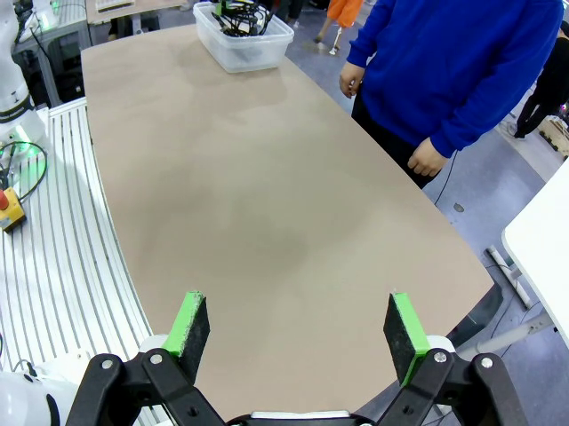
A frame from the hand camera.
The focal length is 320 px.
1. Distance between the point at [166, 118] and the point at [210, 189] please
Give it in cm.
23.5
2. What distance is the point at [210, 189] from the camera at? Give it in cm.
57.4
3. What's the depth to the point at [546, 177]? Give it in cm.
252.1
4. Can you see whether the point at [405, 193] or the point at [501, 168] is farther from the camera?
point at [501, 168]
5. quick q: the point at [108, 68] under 40 centimeters from the cam?
No.
6. Which has the larger distance to the camera, the point at [41, 107] or the point at [166, 118]?
point at [41, 107]
